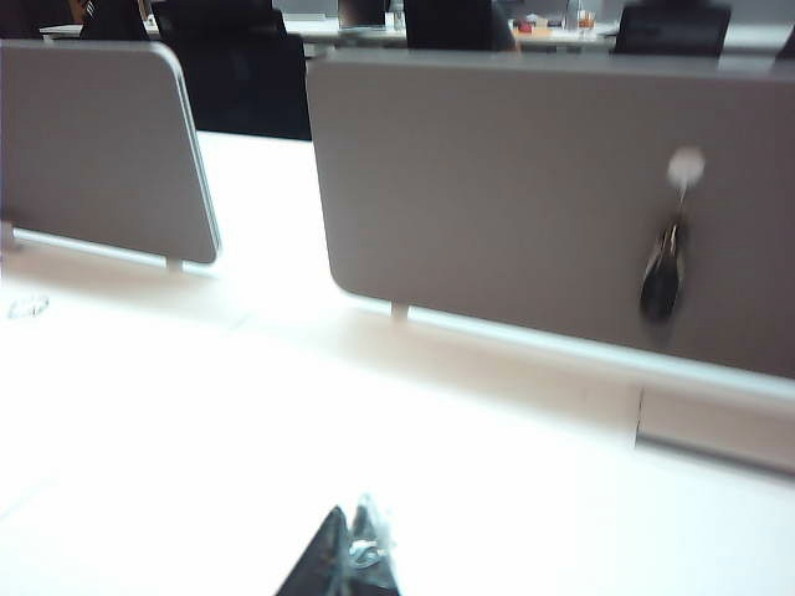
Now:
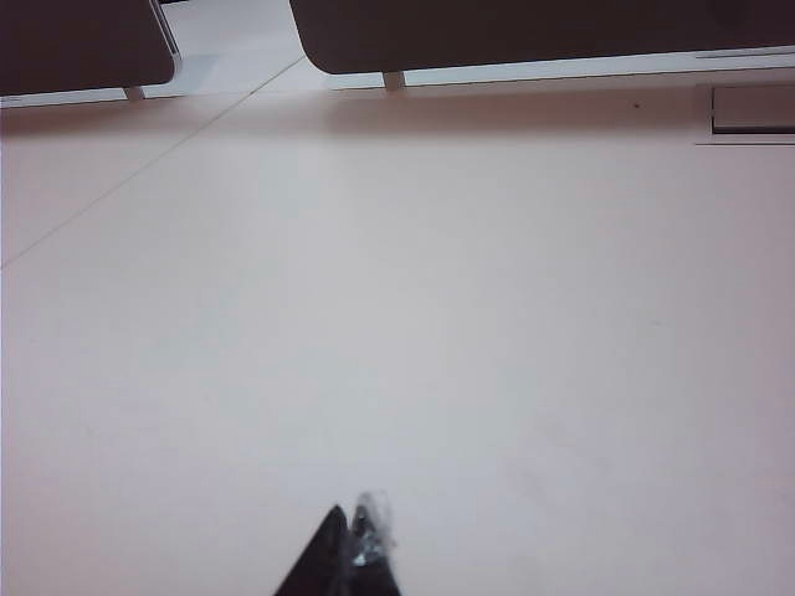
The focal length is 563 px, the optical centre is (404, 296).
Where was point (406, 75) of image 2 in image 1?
[410, 309]
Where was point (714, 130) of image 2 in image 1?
[638, 435]
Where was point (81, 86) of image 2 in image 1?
[129, 249]
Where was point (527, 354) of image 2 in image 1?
out of view
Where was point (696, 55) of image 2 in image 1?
[634, 351]
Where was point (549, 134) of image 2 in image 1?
[517, 411]
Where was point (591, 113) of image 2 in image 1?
[550, 394]
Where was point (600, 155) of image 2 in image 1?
[552, 447]
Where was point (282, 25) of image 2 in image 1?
[306, 200]
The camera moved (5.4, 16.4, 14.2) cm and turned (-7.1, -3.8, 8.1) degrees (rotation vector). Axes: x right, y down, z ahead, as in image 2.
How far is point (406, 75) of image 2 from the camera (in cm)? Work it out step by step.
In image 1: (410, 309)
Lens distortion: small
Corrected for the turn = (410, 309) rotated by (7.1, 3.8, -8.1) degrees = (444, 236)
Parallax in y = 236 - 75 = 161 px
Pixels from centre = 236 - 296 = -60 px
Depth = (focal length * move down - pixels from centre * move ahead) / parallax = (563 * 16.4 - (-60) * 14.2) / 161 = (9233.2 - (-852)) / 161 = 10085.2 / 161 = 62.6 cm
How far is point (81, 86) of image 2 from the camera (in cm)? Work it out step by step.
In image 1: (129, 249)
Lens distortion: small
Corrected for the turn = (129, 249) rotated by (7.1, 3.8, -8.1) degrees = (162, 217)
Parallax in y = 217 - 86 = 131 px
Pixels from centre = 217 - 296 = -79 px
Depth = (focal length * move down - pixels from centre * move ahead) / parallax = (563 * 16.4 - (-79) * 14.2) / 131 = (9233.2 - (-1121.8)) / 131 = 10355 / 131 = 79.0 cm
